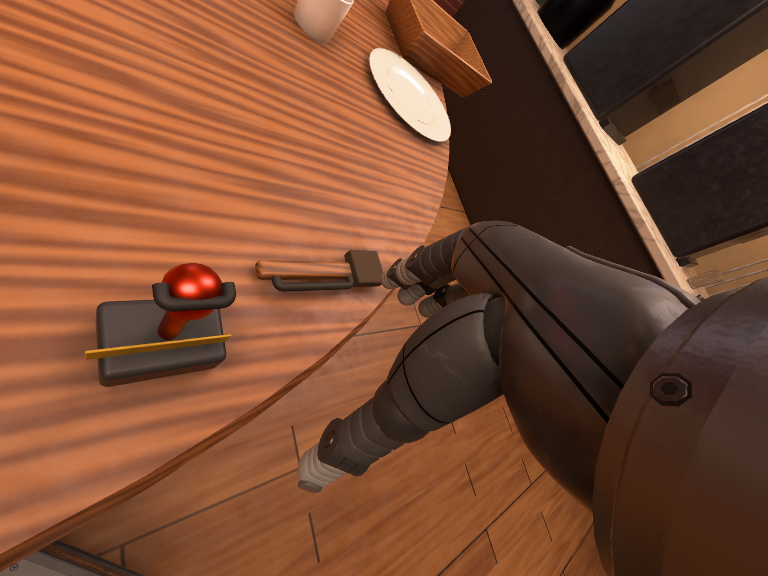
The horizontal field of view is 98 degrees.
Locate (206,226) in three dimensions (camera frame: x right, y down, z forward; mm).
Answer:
(-192, -67, 361)

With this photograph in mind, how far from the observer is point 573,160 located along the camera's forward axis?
1.903 meters

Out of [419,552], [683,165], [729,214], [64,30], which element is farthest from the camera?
[683,165]

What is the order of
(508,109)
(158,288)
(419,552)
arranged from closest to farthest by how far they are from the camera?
(158,288) → (419,552) → (508,109)

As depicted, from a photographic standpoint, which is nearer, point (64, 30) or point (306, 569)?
point (64, 30)

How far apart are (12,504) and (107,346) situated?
105 millimetres

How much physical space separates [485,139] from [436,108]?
1.653m

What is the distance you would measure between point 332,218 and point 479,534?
152.3 centimetres

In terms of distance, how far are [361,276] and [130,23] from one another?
0.410 m

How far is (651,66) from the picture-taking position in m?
1.792

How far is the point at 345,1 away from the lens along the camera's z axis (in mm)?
635

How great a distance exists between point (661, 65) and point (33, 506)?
264.5 centimetres

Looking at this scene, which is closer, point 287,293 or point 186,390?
point 186,390

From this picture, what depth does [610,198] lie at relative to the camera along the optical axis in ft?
5.827

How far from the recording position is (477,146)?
7.712 feet

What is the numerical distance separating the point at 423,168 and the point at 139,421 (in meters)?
0.643

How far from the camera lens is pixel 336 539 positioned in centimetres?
103.6

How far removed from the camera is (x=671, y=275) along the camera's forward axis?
1.564 meters

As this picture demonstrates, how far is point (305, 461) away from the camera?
11.6 cm

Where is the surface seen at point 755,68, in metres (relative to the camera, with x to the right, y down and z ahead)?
(2.762, -1.632, 2.479)

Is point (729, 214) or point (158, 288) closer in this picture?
point (158, 288)

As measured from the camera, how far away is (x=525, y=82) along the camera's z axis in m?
2.091

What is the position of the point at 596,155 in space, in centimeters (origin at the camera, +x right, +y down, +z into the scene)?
(113.5, -70.8, 178.0)
